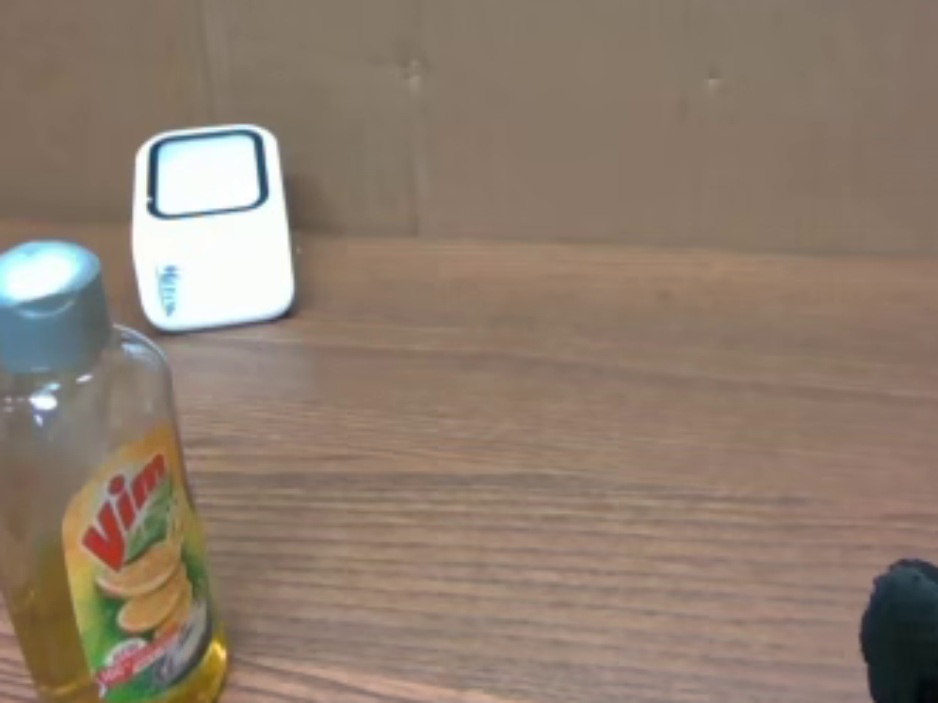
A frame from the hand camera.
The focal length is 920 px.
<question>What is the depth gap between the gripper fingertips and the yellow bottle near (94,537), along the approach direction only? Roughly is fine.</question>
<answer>Roughly 13 cm.</answer>
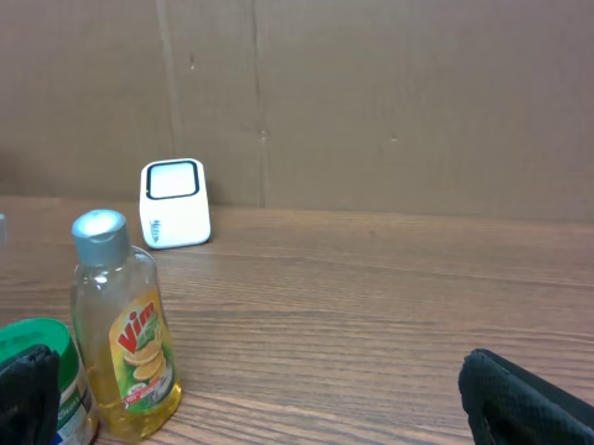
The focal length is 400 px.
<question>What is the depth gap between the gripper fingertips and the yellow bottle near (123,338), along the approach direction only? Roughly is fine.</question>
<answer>Roughly 12 cm.</answer>
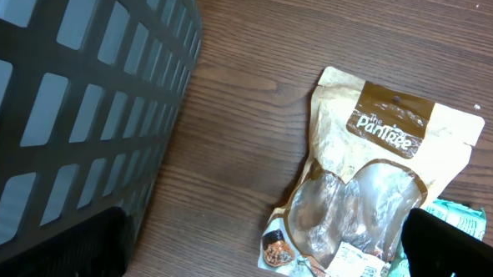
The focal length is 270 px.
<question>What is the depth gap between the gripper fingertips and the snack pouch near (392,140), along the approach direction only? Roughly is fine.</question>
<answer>Roughly 16 cm.</answer>
